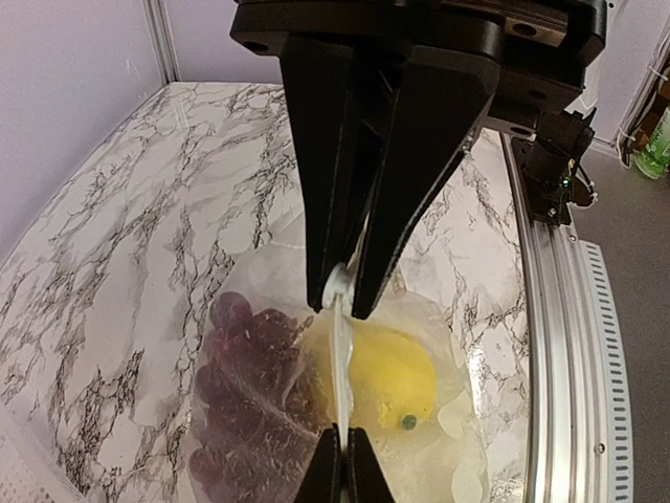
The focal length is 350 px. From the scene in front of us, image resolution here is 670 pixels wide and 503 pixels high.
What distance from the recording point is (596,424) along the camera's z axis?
0.266 m

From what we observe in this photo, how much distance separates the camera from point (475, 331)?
13.17 inches

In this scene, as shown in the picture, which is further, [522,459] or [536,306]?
[536,306]

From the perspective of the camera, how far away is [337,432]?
8.6 cm

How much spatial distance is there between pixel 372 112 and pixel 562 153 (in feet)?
1.385

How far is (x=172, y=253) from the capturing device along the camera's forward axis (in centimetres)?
38.4

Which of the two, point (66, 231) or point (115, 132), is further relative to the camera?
point (115, 132)

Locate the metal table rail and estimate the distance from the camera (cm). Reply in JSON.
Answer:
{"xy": [550, 346], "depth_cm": 32.2}

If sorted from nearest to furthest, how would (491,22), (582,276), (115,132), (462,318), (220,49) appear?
1. (491,22)
2. (462,318)
3. (582,276)
4. (115,132)
5. (220,49)

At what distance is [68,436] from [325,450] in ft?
1.109

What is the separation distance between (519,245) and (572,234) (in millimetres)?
99

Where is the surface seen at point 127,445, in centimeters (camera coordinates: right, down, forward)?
(-19.6, 17.1, 25.1)

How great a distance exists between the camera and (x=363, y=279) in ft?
0.327

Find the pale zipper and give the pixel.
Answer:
[340, 367]

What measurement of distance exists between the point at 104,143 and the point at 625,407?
87.4 centimetres

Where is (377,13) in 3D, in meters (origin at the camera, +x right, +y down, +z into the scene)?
(0.008, -0.058, 0.069)

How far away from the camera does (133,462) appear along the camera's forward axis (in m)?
0.243

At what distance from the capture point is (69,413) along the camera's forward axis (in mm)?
260

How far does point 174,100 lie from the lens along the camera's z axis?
2.023ft
